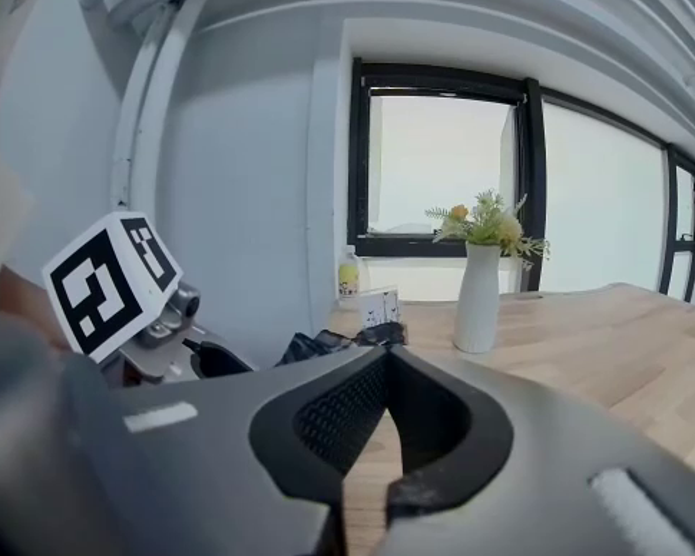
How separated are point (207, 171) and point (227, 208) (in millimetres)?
178

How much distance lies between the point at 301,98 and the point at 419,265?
847mm

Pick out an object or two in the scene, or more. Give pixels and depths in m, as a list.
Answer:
- umbrella (337, 344): 0.175 m

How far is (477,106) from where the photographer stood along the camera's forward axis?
70.8 cm

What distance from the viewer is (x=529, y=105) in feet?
1.915

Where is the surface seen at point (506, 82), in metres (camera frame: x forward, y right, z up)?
(0.587, 0.726, 0.914)

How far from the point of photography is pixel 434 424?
0.076m

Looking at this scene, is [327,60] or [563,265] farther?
[563,265]

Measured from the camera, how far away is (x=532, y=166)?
0.688 meters

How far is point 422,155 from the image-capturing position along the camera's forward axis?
860 millimetres

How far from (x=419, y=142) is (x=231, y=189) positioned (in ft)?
2.715

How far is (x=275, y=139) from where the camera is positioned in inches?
25.18

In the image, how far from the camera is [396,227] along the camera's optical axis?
3.260 feet

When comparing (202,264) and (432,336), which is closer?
(432,336)

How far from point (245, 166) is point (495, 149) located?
1106 millimetres

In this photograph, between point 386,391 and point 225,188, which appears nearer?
point 386,391

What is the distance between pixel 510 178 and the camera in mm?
802

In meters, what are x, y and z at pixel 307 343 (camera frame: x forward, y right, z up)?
(0.179, -0.033, -0.053)
